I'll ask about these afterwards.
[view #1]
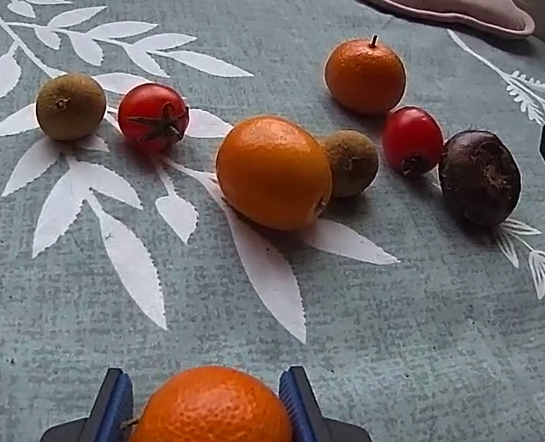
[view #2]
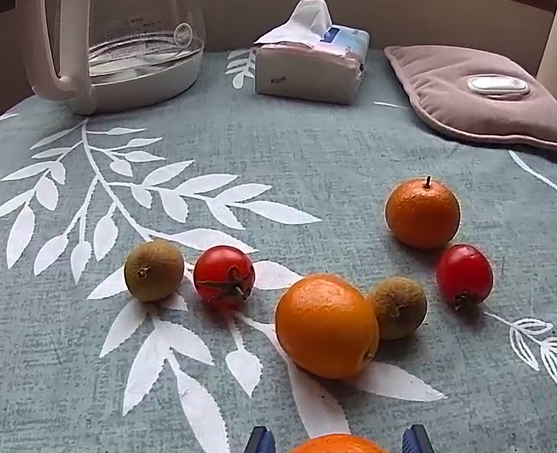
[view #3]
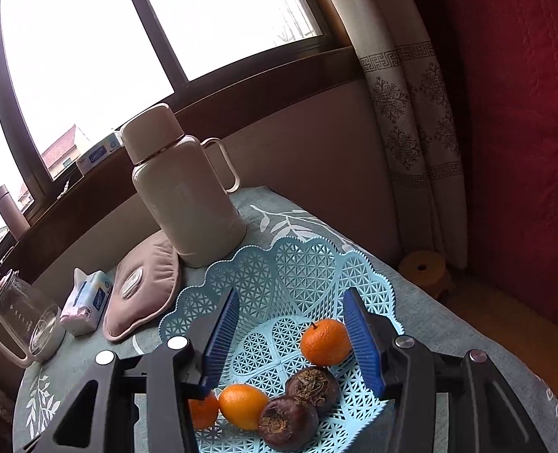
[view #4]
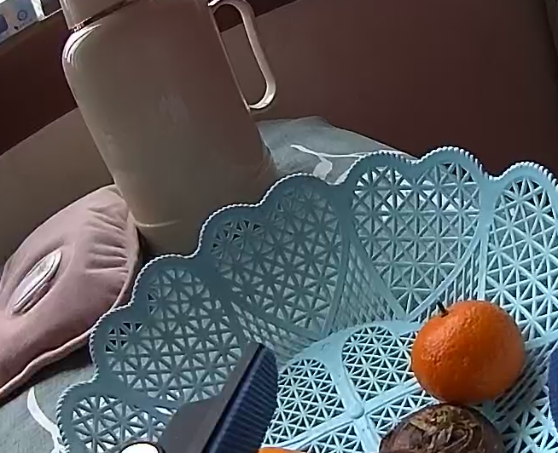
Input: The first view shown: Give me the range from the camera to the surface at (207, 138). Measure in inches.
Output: Around 8.1 inches.
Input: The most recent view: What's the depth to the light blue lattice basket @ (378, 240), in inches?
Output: The depth is 9.6 inches.
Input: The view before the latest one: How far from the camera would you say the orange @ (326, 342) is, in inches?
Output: Depth: 6.7 inches.
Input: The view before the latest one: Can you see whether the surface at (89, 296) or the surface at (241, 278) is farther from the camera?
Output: The surface at (89, 296) is more distant.
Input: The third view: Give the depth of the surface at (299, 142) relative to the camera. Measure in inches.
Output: That's 27.1 inches.
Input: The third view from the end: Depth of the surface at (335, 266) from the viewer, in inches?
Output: Maybe 8.6 inches.
